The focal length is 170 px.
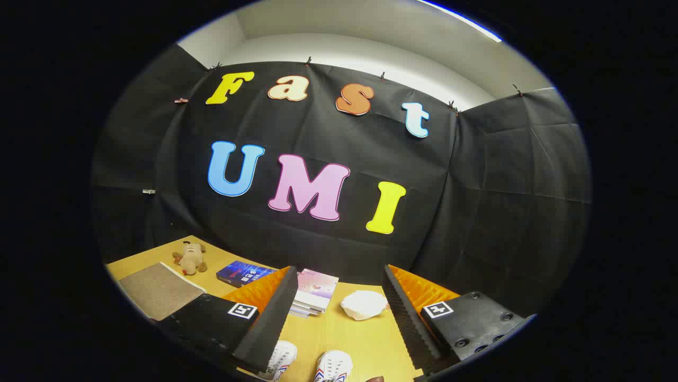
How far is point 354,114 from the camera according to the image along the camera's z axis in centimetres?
83.7

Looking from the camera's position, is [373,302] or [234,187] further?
[234,187]

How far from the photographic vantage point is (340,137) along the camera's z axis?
2.720ft

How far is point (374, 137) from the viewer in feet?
2.81

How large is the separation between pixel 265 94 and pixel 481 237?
59.38 inches

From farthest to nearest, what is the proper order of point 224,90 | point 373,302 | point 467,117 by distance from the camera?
point 467,117, point 224,90, point 373,302

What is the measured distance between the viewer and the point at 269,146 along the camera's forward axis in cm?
79.6

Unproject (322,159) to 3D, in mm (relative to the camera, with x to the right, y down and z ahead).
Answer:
(-107, -215, 827)

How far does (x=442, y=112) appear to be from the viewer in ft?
2.96

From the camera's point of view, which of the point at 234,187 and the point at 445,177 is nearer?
the point at 234,187

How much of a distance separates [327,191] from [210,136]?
82.1cm

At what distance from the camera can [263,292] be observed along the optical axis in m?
0.09

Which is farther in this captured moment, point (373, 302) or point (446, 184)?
point (446, 184)

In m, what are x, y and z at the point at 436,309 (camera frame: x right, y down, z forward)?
(0.046, 0.064, 0.060)

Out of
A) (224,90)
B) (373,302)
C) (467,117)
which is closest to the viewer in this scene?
(373,302)

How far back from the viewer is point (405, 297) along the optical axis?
3.41 inches

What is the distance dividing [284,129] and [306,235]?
0.63 meters

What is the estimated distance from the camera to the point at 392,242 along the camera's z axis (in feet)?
2.94

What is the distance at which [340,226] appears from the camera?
0.85 meters

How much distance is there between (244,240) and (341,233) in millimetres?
536

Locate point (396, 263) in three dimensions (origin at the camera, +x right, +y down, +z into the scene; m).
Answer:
(0.302, 0.438, 0.909)

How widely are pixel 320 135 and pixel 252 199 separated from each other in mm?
512

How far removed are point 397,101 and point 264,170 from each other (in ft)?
2.91
